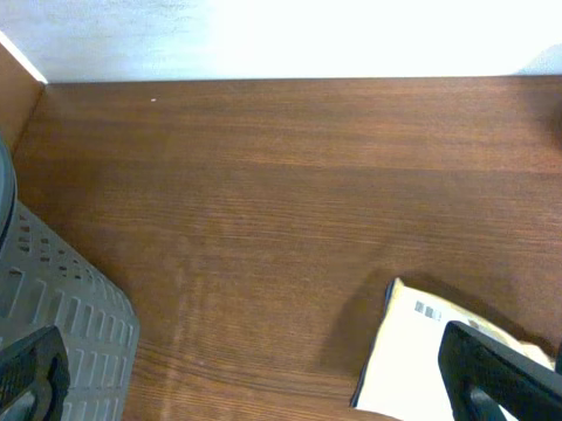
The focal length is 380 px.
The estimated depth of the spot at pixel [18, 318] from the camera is 21.1 centimeters.
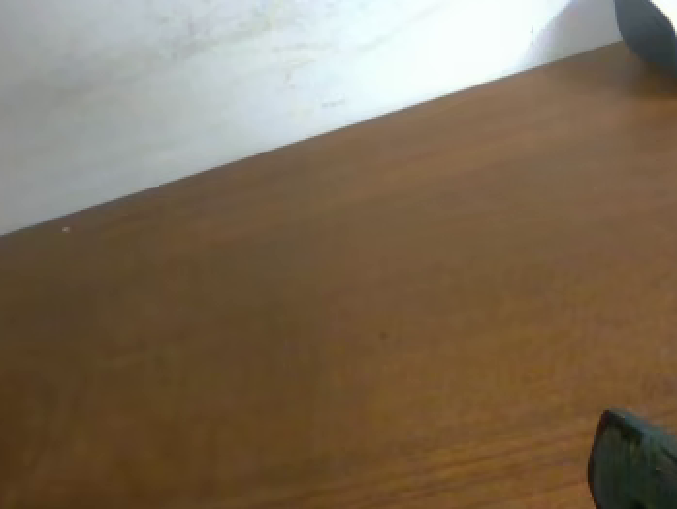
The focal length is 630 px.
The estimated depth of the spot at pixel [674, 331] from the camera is 31.1 centimeters.
